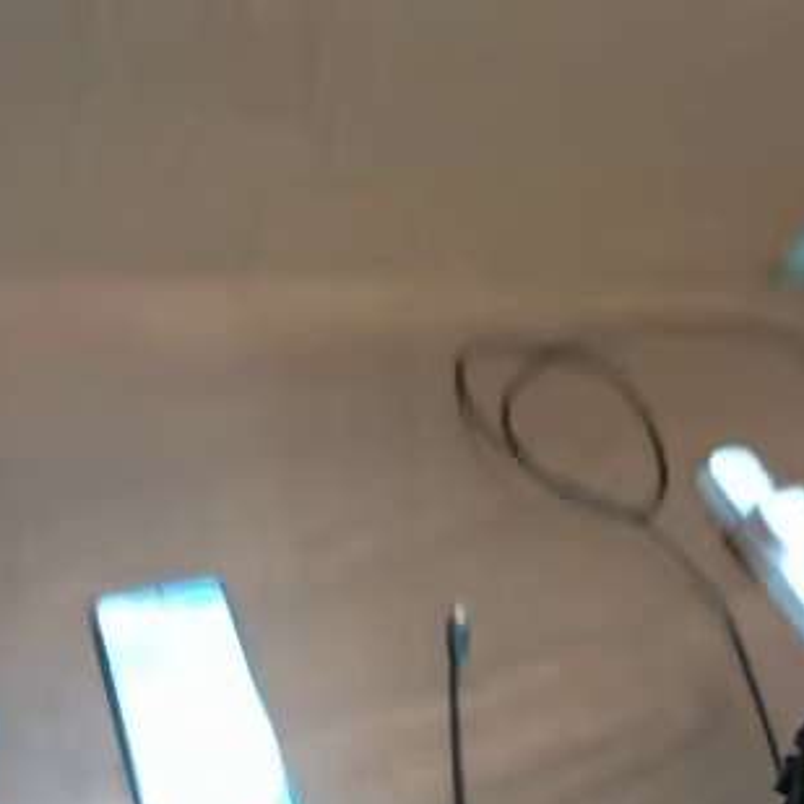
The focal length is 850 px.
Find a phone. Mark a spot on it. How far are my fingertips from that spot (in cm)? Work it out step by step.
Where the fingertips would meet: pixel (387, 769), depth ≈ 9.5 cm
Phone: pixel (199, 737), depth ≈ 44.5 cm
Ahead = object depth - fingertip depth = 44.5 - 9.5 = 35.0 cm
Right of the fingertips ≈ -10.3 cm
Down from the fingertips ≈ 10.8 cm
Distance = √(ahead² + right² + down²) = √(35.0² + (-10.3)² + 10.8²) = 38.0 cm
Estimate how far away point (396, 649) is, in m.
0.53
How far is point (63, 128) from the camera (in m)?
0.53
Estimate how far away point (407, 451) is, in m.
0.63
